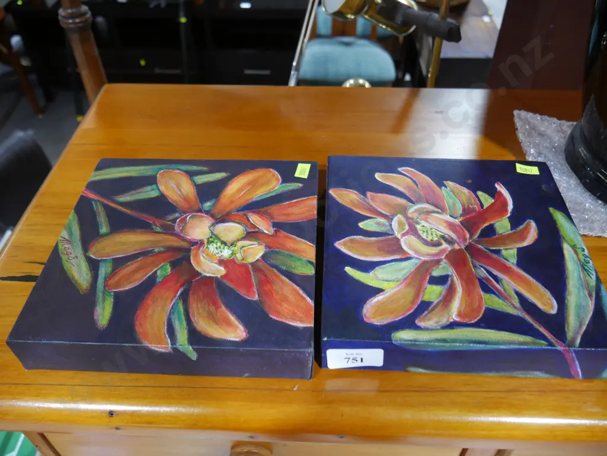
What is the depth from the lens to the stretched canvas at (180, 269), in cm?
40.5
